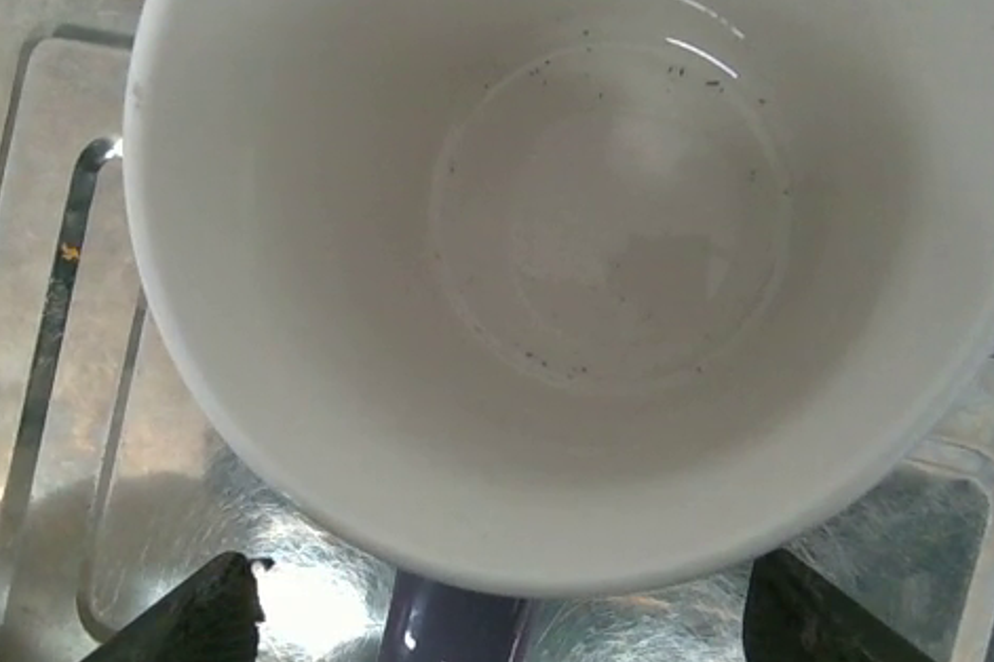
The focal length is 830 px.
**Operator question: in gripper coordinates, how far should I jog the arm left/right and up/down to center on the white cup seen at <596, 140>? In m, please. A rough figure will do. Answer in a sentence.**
To center the white cup seen at <596, 140> on the tool axis, the gripper moves 0.02 metres right and 0.03 metres up.

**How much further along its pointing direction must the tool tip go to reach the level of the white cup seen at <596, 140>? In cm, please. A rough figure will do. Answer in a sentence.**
Moving straight along its axis, the tool tip reaches the level of the white cup seen at <596, 140> after 9 centimetres.

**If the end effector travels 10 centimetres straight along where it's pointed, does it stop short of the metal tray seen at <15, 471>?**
No.

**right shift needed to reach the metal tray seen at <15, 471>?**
No.

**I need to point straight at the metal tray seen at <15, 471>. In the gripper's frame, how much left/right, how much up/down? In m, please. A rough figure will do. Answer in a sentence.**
The in-plane displacement from the gripper axis to the metal tray seen at <15, 471> amounts to 0.11 metres left and 0.05 metres down.

